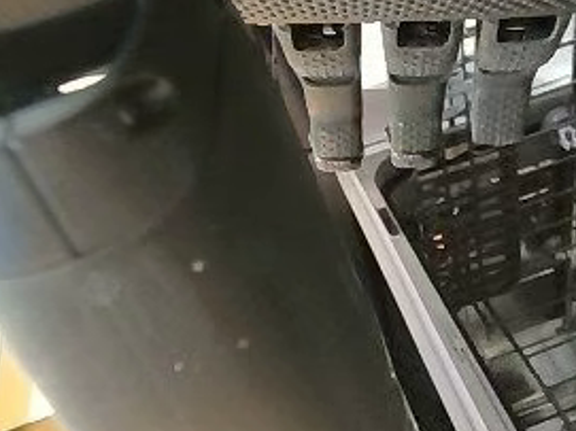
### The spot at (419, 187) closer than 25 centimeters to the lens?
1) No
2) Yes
1

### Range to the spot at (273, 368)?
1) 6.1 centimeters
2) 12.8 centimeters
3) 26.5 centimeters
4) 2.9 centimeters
1

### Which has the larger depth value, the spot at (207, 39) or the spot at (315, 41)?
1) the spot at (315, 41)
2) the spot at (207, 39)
1

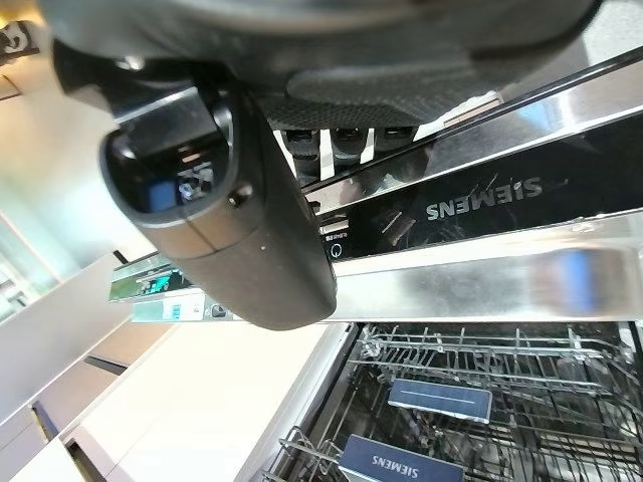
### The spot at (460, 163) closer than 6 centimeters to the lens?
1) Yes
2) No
2

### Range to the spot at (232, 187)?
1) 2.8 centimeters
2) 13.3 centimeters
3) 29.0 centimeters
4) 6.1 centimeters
4

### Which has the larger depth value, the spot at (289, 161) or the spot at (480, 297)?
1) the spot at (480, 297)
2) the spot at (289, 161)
2

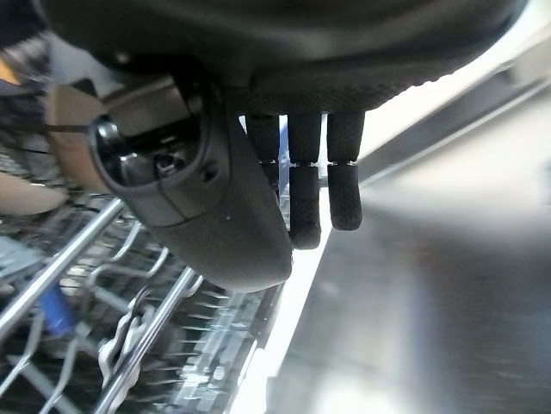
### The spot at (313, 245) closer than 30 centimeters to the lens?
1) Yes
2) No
1

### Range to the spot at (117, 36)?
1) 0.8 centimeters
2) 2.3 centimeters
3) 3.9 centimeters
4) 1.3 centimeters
3

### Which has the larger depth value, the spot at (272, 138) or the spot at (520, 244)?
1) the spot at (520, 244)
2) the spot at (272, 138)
1

